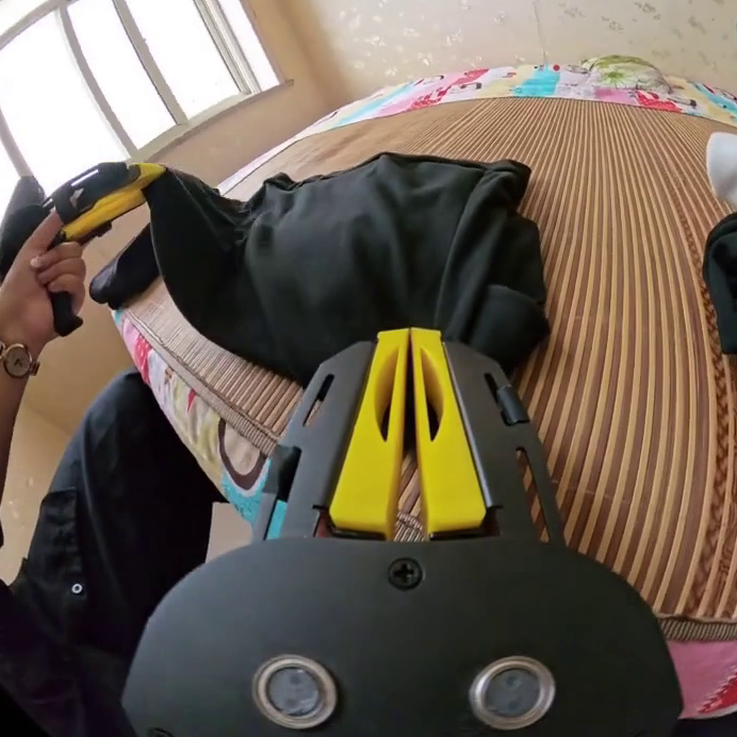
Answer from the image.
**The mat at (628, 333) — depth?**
~0.128 m

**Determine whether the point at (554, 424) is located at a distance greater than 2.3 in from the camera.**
yep

